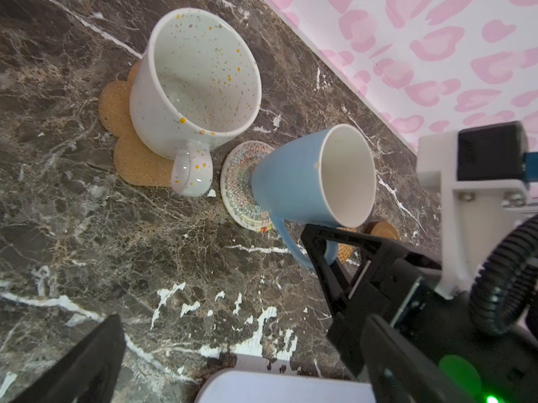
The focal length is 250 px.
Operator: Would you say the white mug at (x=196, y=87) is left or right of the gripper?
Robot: Left.
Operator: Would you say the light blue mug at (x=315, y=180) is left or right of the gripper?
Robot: Right.
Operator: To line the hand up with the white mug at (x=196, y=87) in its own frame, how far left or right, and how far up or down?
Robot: 4.3 cm left / 5.3 cm up.
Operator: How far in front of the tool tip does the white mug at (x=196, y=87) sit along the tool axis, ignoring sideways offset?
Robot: 21.6 cm.
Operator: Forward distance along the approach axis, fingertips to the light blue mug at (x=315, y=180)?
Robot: 11.5 cm.
